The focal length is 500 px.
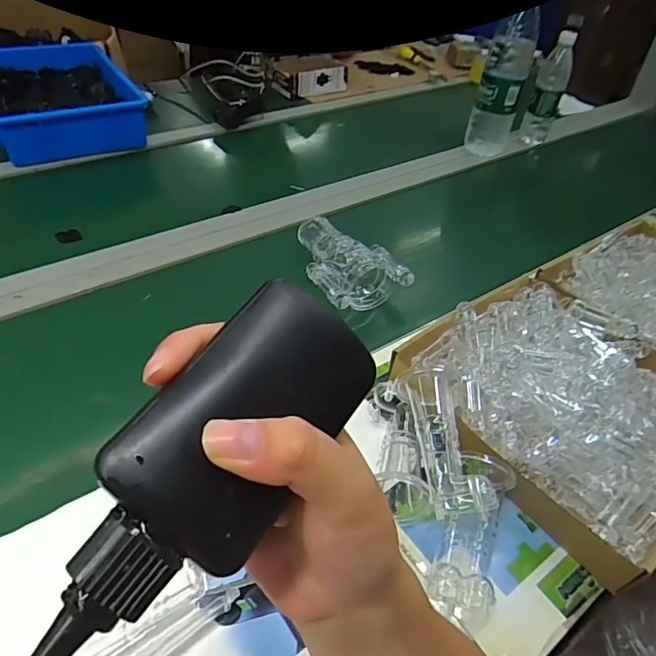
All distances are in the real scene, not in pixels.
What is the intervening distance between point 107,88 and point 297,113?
444mm

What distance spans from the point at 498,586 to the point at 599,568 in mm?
95

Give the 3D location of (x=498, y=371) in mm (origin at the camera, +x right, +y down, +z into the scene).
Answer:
(183, 46, 539)

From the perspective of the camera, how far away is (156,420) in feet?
0.491

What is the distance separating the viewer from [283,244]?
785 millimetres

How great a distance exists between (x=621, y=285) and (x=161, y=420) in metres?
0.733

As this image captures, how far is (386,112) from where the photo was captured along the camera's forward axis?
155.5 cm

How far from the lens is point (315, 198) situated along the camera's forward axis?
3.002 ft

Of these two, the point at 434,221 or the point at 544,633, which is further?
the point at 434,221

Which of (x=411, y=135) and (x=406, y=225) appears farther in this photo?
(x=411, y=135)

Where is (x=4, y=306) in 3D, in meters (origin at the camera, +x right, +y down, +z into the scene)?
(-0.427, -0.028, 0.661)

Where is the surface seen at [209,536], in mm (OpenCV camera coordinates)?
(-35, 62, 149)

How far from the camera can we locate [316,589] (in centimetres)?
19.4

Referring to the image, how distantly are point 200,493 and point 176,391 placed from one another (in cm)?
3.1

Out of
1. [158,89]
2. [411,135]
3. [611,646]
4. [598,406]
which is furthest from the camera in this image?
[411,135]

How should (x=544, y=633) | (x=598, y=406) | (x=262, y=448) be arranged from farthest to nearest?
(x=598, y=406), (x=544, y=633), (x=262, y=448)

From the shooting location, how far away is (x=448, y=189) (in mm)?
1132

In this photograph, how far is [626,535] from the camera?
444mm

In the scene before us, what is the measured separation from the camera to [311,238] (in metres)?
0.773

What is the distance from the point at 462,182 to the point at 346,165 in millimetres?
625

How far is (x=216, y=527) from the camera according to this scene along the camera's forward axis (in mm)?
150

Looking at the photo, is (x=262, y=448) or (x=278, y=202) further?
(x=278, y=202)

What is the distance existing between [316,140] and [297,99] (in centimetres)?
36.8
